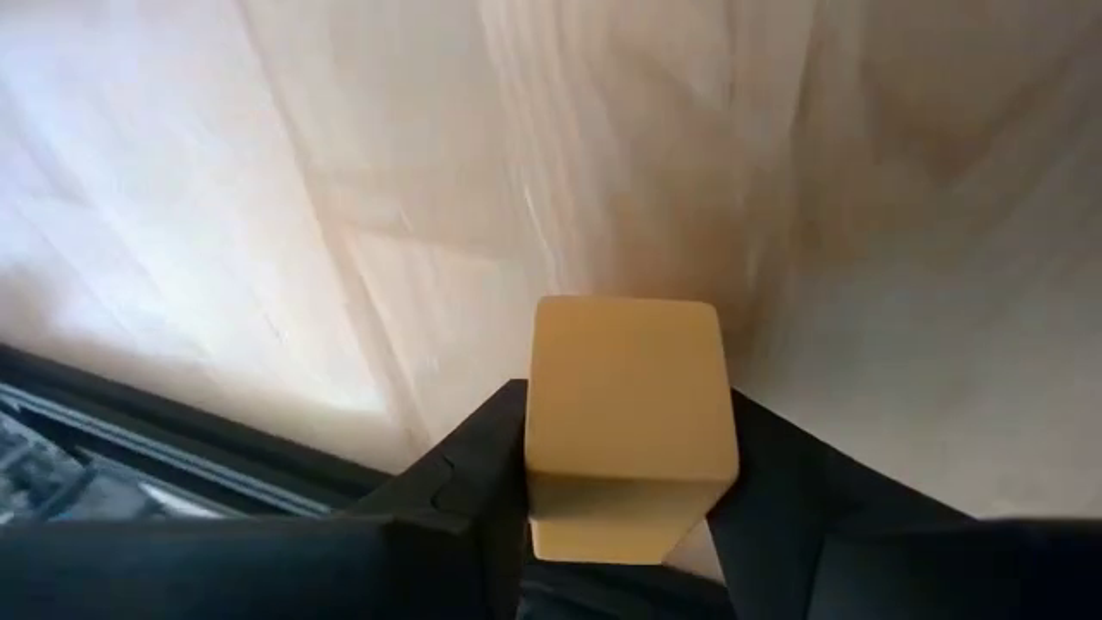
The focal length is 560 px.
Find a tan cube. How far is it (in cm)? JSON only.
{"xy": [629, 433], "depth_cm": 7.7}
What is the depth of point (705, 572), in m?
0.176
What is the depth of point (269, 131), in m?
0.114
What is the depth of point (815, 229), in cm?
8.4
